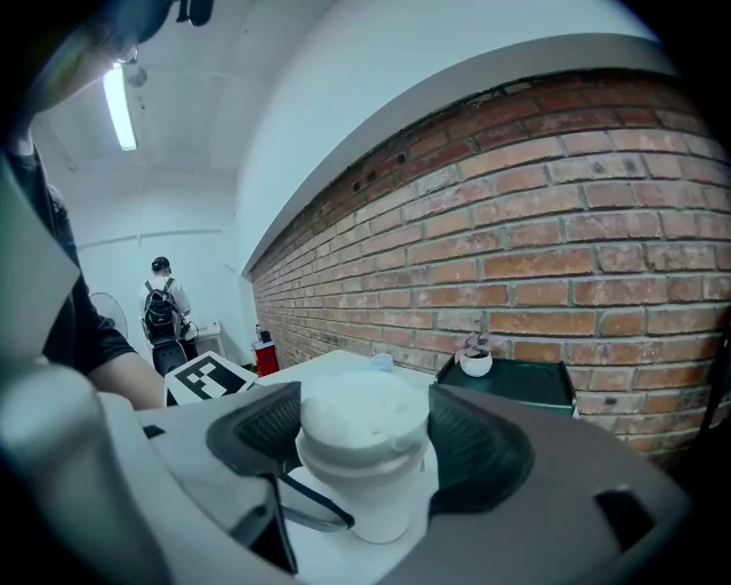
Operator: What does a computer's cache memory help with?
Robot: Faster access to frequently used data
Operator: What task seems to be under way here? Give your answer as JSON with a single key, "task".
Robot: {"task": "gripping or handling a white container at a table"}
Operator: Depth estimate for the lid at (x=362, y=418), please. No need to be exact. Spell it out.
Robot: seven centimetres
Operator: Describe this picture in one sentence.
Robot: A fisheye view from a gripper shows its two black fingers around a white container on a white table, with a brick wall, a potted plant and people in the room beyond.
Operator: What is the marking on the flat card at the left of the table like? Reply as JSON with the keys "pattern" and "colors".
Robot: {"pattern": "blocky square marker, like a printed tracking tag", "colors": ["black", "white"]}
